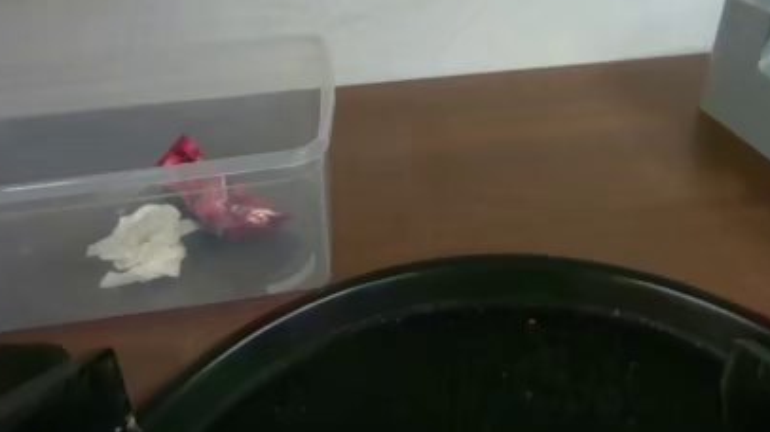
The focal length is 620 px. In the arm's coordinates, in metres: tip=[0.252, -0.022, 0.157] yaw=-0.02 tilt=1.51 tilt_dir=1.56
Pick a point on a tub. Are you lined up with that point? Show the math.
Tub: pixel (69, 188)
Spot straight below the gripper: below the image
Offset right in the image ≈ -0.171 m
Offset up in the image ≈ 0.176 m
Image right, in the arm's axes = (cos(yaw), sin(yaw)) = (cos(-0.02), sin(-0.02)) = (1.000, -0.020)
Image up, in the arm's axes = (-sin(yaw), cos(yaw)) = (0.020, 1.000)
Move = offset right · image right + offset up · image up = -0.171 · (1.000, -0.020) + 0.176 · (0.020, 1.000) = (-0.167, 0.179) m
New position = tip + move = (0.252, -0.022) + (-0.167, 0.179) = (0.085, 0.157) m
Distance to move = √((-0.167)² + 0.179²) = 0.245 m
Lined up (within 0.02 m)? 0.245 ≥ 0.02, so no
